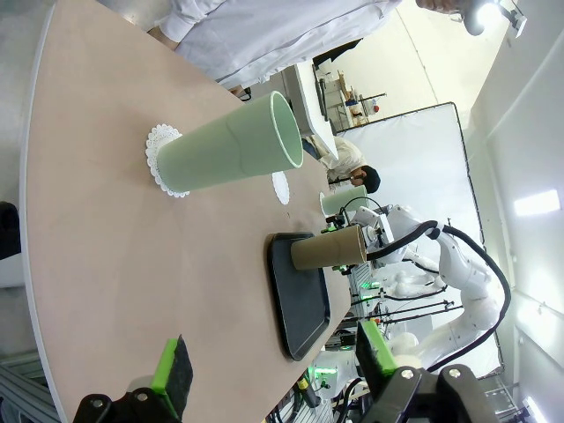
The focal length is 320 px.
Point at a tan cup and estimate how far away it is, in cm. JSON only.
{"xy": [339, 247], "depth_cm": 66.0}
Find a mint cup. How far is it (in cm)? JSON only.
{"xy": [256, 140], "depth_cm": 30.6}
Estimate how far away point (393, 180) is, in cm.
353.0
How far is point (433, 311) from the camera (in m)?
2.599
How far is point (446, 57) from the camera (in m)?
4.261
